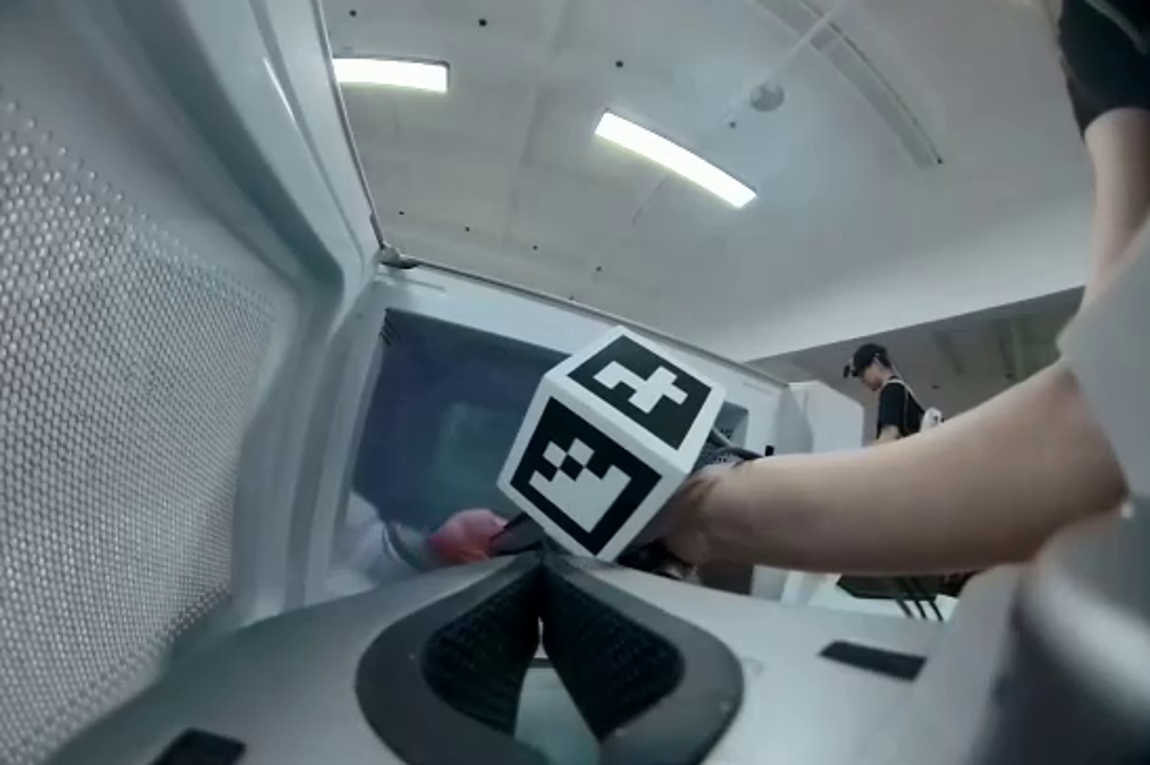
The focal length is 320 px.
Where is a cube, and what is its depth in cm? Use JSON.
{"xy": [614, 444], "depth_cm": 10.9}
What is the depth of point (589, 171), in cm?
303.8
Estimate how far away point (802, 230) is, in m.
2.501
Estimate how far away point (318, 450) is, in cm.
14.4
